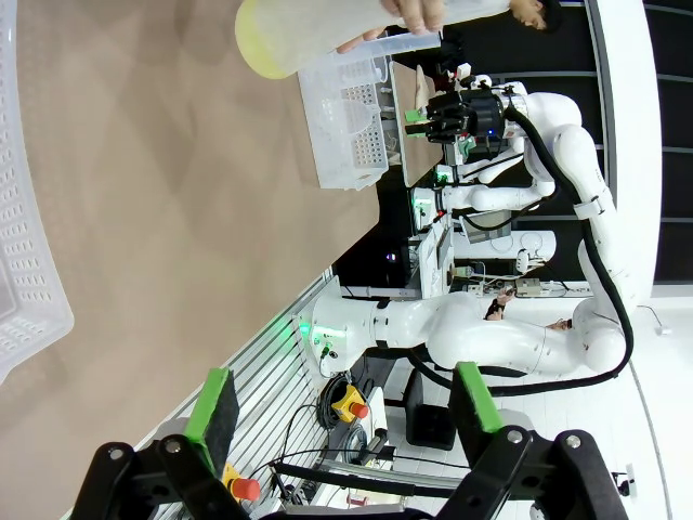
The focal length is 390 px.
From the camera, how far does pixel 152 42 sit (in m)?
0.331

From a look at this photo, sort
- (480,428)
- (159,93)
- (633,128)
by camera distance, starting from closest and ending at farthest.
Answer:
(480,428), (159,93), (633,128)

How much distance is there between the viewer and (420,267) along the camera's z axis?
192.1 cm

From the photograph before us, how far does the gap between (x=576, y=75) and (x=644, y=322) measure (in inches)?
123.82

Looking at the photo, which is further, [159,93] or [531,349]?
[531,349]

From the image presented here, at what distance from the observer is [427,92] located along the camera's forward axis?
7.252 ft

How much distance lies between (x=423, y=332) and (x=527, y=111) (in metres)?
0.516

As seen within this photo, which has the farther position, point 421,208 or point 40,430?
point 421,208

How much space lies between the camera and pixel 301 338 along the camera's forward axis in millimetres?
879

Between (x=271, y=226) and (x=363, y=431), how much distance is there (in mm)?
759

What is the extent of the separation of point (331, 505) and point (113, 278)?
879mm

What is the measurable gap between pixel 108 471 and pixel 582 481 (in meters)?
0.132

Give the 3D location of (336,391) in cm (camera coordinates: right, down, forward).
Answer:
(-2.4, 33.3, 101.7)

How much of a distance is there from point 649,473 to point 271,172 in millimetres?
3142

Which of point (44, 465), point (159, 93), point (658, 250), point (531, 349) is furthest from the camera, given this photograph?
point (658, 250)

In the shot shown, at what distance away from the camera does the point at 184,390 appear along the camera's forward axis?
1.268 ft

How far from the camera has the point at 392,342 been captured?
34.65 inches

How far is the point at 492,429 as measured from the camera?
0.108 metres

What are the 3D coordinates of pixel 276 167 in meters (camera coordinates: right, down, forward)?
(-0.102, -0.148, 0.565)

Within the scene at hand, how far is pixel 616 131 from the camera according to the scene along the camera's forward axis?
3686 mm

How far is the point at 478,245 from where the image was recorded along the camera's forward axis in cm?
358.4

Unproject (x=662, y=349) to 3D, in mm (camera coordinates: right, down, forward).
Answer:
(3355, 869, 3118)

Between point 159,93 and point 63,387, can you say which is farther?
point 159,93
